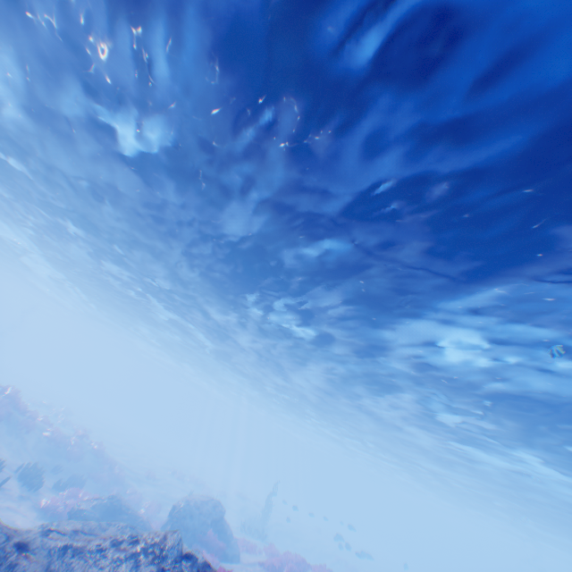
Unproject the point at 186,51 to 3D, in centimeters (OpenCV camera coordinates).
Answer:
(-229, -538, 656)

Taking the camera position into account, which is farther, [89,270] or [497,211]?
[89,270]

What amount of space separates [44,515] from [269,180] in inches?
747

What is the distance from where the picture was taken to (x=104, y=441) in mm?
32281

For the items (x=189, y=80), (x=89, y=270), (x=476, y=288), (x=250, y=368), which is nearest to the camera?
(x=189, y=80)

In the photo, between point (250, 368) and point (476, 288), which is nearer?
point (476, 288)

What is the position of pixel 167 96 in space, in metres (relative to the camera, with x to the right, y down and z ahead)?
(-3.21, -5.12, 7.74)

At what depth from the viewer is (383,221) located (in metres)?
8.10

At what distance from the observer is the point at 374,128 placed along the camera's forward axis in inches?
245

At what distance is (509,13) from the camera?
4199 mm

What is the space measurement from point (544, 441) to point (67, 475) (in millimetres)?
30113

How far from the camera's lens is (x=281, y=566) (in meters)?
16.4

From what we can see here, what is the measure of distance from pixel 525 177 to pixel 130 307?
110 feet

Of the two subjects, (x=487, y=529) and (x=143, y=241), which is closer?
(x=143, y=241)

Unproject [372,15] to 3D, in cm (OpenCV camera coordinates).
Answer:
(145, -455, 482)

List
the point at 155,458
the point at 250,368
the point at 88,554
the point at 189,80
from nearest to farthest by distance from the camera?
the point at 88,554 → the point at 189,80 → the point at 250,368 → the point at 155,458

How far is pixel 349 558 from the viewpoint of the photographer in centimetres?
3750

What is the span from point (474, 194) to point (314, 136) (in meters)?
3.93

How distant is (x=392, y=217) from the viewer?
7883 mm

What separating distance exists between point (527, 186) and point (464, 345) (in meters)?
7.27

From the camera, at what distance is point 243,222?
1077 cm

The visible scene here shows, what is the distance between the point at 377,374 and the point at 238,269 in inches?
420

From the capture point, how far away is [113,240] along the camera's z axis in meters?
17.6
